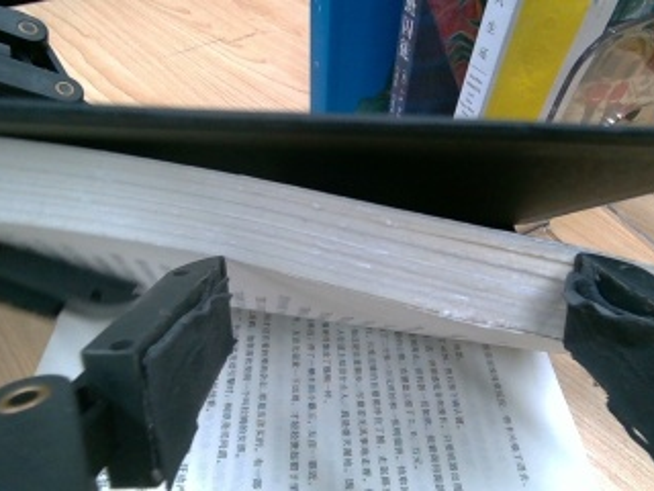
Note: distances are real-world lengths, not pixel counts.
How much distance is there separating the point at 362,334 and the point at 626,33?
17.7 cm

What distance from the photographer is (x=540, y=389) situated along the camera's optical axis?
0.195m

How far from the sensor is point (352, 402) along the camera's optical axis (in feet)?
0.627

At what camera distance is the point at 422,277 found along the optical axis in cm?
9.9

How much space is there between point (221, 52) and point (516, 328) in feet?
1.200

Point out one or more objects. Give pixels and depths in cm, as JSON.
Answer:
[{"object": "lifted page block", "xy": [338, 246], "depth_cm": 10.0}, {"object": "open printed pages", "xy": [368, 410], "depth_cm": 18.9}]

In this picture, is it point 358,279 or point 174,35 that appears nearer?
point 358,279

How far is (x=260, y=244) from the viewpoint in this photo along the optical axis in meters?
0.102

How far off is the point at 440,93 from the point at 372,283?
160mm

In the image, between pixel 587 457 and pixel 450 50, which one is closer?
pixel 587 457

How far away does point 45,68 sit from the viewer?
16.2 cm

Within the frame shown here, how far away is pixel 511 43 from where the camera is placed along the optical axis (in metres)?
0.170

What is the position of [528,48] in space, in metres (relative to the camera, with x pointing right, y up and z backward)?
(0.082, 0.080, -0.174)

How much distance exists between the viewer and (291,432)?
7.19 inches

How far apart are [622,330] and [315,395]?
0.471 ft

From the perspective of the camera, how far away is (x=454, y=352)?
207mm

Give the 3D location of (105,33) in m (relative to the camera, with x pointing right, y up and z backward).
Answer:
(-0.191, 0.184, -0.399)

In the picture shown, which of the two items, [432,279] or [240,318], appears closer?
[432,279]
